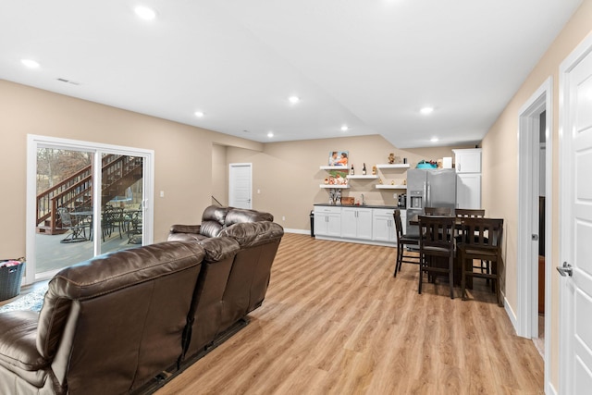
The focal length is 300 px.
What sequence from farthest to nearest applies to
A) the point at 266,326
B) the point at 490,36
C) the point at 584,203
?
the point at 266,326 > the point at 490,36 > the point at 584,203

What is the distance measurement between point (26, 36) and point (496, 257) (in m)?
5.34

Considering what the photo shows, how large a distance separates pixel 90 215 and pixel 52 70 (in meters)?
2.29

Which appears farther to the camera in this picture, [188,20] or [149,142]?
[149,142]

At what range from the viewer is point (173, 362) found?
2.05 m

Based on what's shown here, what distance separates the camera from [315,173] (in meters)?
8.38

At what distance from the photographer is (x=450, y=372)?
7.17ft

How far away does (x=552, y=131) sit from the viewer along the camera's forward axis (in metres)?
1.94

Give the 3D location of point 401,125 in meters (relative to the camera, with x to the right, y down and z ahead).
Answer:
(1.75, -1.19, 4.94)

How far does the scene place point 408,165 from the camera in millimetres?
7125

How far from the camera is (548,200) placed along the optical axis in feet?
6.57

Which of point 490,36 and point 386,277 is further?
point 386,277

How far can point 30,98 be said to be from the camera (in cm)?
400

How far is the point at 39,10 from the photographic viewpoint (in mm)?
2320

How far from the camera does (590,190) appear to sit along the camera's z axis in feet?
4.80

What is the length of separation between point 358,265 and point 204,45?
3.95 m

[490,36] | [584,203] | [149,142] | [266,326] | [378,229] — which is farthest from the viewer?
[378,229]

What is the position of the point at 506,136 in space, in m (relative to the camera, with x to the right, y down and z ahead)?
(2.51, -0.73, 3.56)

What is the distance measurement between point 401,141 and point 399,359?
16.4 feet

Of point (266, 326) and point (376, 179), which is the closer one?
point (266, 326)

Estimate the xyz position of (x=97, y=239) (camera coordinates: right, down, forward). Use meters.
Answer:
(-3.24, 0.68, 4.88)

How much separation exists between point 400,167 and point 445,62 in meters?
5.03

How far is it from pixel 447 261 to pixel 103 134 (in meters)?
5.66
